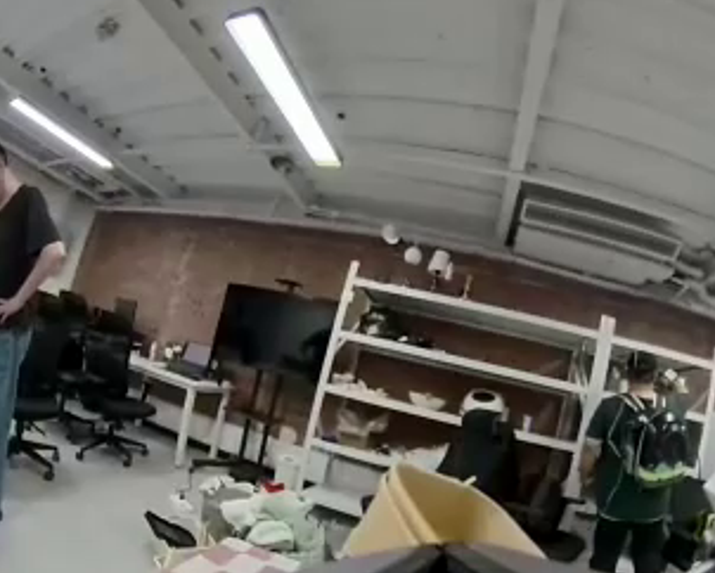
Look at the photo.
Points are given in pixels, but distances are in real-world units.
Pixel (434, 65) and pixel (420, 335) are 206.5 cm apart.
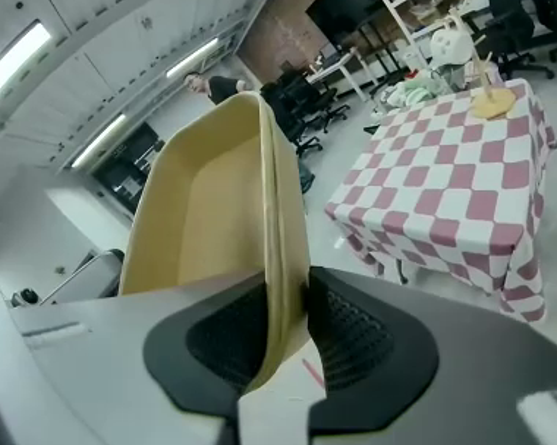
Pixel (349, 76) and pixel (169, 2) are 274.0 cm apart.
